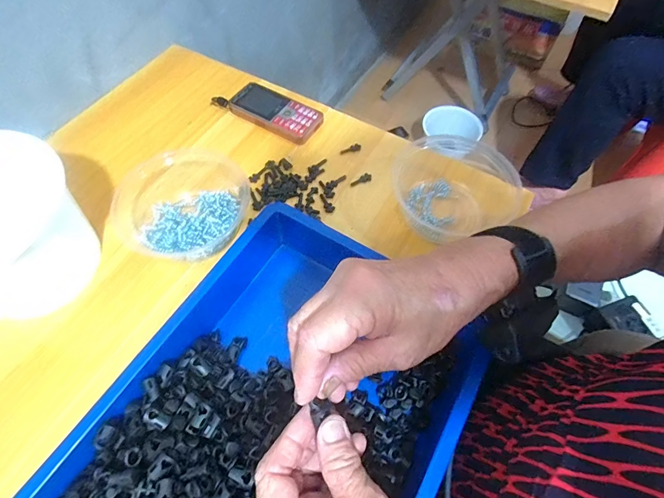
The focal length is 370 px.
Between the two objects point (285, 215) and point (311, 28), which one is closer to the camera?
point (285, 215)

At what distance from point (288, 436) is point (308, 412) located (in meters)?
0.019

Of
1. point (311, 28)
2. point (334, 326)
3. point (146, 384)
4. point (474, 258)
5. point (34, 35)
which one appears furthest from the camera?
point (311, 28)

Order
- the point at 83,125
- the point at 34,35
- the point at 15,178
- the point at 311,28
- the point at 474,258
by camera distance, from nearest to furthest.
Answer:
the point at 474,258 < the point at 15,178 < the point at 34,35 < the point at 83,125 < the point at 311,28

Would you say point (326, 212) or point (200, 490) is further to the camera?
point (326, 212)

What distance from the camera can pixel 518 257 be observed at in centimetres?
25.5

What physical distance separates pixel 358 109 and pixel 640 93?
0.770m

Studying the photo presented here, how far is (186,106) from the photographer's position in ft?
1.799

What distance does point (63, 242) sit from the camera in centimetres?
38.0

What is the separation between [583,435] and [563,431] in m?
0.015

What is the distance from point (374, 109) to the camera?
4.300ft

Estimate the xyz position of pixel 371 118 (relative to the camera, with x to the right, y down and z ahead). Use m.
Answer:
(0.140, -0.455, 1.310)

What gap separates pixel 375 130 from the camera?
1.717 feet

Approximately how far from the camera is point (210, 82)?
1.829 feet

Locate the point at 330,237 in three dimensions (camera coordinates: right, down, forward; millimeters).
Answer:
(-2, -11, 365)

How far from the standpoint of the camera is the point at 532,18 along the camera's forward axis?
126.8 centimetres

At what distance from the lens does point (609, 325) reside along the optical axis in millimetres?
599

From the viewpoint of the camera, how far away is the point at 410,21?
121.0 cm

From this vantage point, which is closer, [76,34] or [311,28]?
[76,34]

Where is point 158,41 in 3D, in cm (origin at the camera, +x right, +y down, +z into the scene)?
(-27.9, -33.4, 60.1)

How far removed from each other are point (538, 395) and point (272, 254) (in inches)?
11.24

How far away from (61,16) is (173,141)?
0.627 ft

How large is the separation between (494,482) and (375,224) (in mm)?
272
